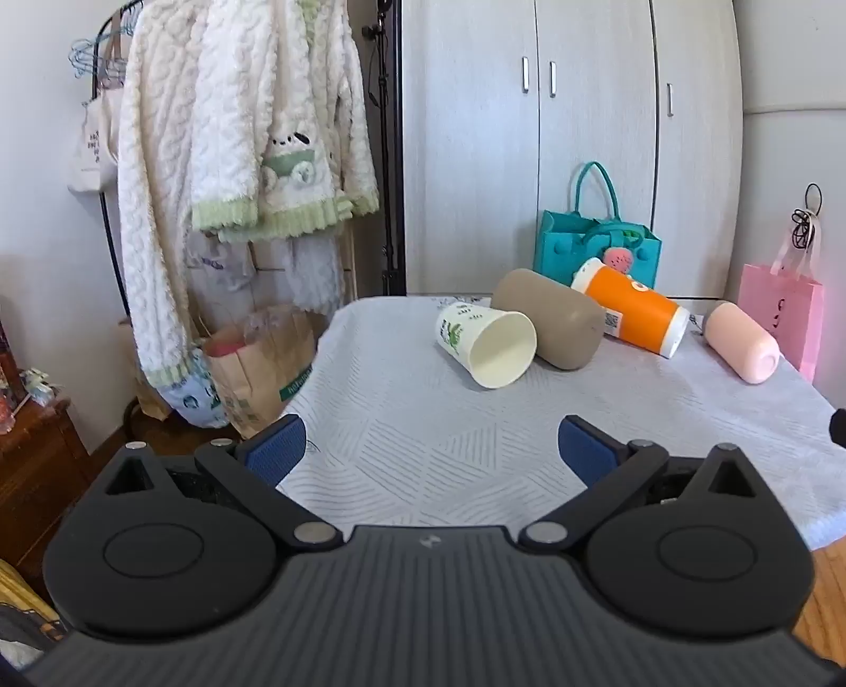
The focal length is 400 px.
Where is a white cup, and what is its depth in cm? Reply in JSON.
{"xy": [492, 342], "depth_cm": 33.0}
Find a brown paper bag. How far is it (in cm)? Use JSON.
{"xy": [154, 406], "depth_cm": 103.3}
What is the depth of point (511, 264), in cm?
100.5
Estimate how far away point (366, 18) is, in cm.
93.1
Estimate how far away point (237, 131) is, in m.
0.491
